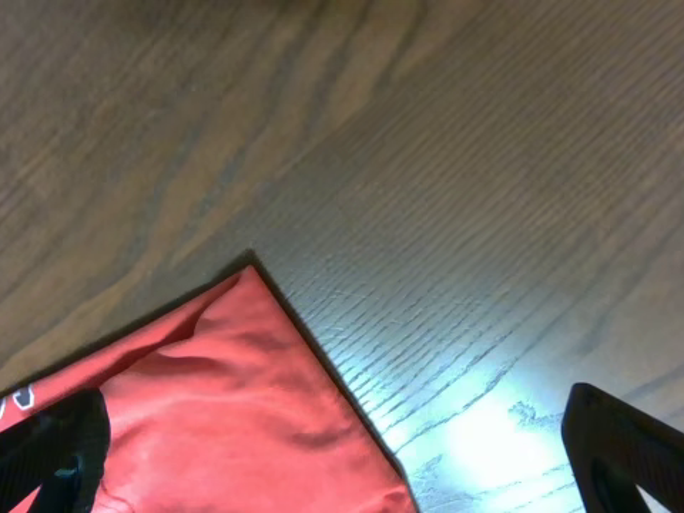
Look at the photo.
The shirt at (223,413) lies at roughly ten inches from the camera.
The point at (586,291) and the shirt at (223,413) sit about eight inches from each other.
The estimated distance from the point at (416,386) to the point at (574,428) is seven inches.
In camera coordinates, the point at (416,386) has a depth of ten inches.
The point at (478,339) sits ten inches from the camera.
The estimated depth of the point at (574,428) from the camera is four inches.
